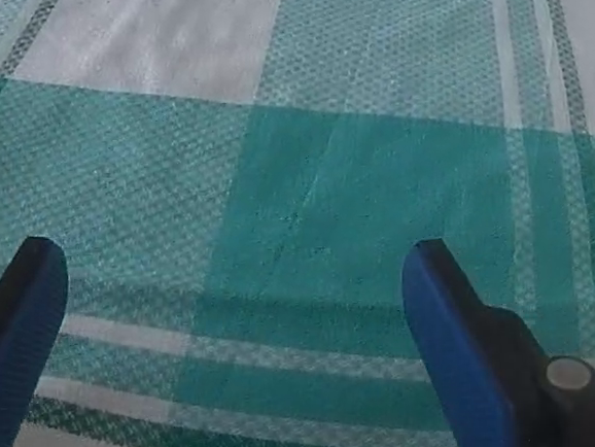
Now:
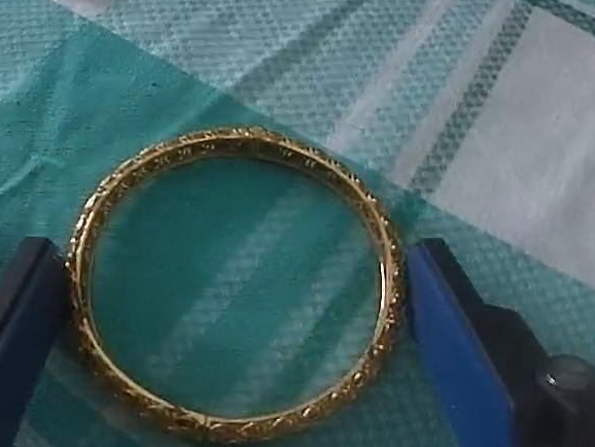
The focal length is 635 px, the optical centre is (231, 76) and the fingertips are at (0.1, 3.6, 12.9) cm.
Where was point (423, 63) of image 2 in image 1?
[8, 2]
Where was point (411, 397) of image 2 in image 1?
out of view
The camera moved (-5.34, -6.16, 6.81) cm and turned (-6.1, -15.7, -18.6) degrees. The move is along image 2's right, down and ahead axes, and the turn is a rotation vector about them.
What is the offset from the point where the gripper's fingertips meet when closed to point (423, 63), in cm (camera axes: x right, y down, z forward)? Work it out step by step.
Same point in image 1: (8, 2)
Lens distortion: too large to triangulate
Depth ≈ 15.8 cm
Right of the camera = (x − centre x) × depth ÷ focal length = (423 − 231) × 15.8 ÷ 635 = 4.8 cm
Down from the camera = (y − centre y) × depth ÷ focal length = (63 − 76) × 15.8 ÷ 635 = -0.3 cm
Offset = (right, down, depth) − fingertips = (4.8, -0.3, 15.8) − (0.1, 3.6, 12.9) = (4.7, -3.9, 2.9) cm
If I closed now, would that point be between the fingertips? no
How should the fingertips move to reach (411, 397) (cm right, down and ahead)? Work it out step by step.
Same point in image 1: out of view, so can't triangulate
Depth ≈ 10.6 cm
Right of the camera ≈ 3.4 cm
Down from the camera ≈ 6.1 cm
Offset = (right, down, depth) − fingertips = (3.4, 6.1, 10.6) − (0.1, 3.6, 12.9) = (3.3, 2.5, -2.3) cm
If I closed now, would that point be between the fingertips? maybe
